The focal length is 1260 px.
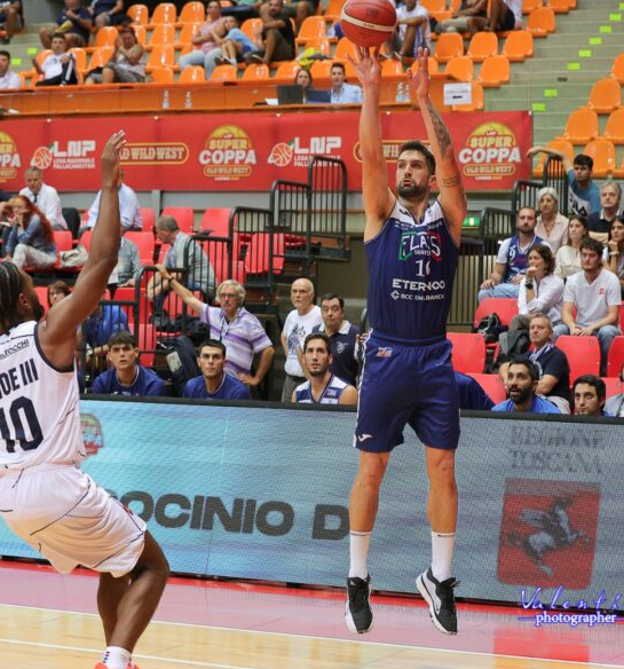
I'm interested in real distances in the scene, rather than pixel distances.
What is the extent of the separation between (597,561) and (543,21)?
1222cm

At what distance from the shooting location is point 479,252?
44.9ft

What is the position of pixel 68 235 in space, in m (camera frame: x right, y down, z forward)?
(-3.10, -1.26, 16.03)

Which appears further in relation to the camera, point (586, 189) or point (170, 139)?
point (170, 139)

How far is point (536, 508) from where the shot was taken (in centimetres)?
831

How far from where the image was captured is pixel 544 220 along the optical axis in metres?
12.9

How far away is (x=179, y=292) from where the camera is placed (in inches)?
505

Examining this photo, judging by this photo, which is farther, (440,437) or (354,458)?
(354,458)

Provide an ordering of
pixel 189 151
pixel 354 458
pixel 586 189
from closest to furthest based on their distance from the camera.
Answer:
pixel 354 458 → pixel 586 189 → pixel 189 151

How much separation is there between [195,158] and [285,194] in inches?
75.2

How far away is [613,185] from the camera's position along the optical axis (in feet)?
42.1

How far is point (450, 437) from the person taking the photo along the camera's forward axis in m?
6.59

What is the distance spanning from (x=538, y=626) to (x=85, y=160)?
1105 centimetres

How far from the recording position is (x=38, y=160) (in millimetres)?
17388

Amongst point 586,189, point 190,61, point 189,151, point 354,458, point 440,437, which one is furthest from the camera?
point 190,61

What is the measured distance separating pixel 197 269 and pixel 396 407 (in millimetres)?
7610

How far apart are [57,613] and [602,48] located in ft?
42.9

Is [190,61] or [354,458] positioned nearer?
[354,458]

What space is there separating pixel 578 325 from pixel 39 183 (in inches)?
299

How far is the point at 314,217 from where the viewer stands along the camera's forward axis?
599 inches

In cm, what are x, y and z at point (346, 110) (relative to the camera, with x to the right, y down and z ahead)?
(43, -281, 1580)

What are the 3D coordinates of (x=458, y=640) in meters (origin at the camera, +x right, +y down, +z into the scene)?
(0.86, 1.79, 7.37)

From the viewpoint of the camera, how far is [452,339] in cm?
1177
